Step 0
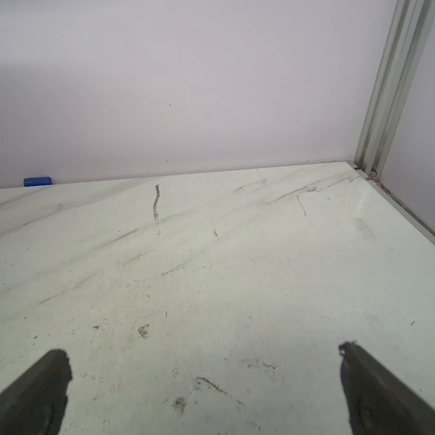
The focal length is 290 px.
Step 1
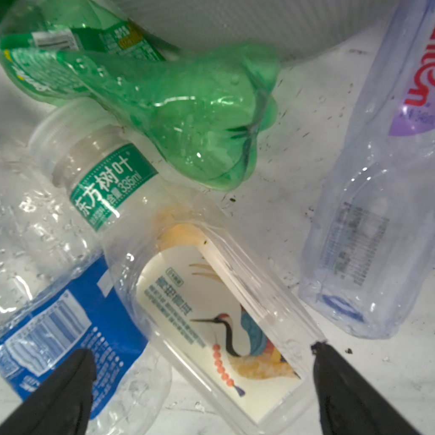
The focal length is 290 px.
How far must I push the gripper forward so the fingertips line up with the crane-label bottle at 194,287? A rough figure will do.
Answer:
The crane-label bottle at 194,287 is 23 mm ahead.
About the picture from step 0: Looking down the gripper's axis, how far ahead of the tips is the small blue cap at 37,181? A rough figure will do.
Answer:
That'd be 325 mm.
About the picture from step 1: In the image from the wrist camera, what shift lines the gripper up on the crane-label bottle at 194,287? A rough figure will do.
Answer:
Slide 1 mm to the left and 8 mm up.
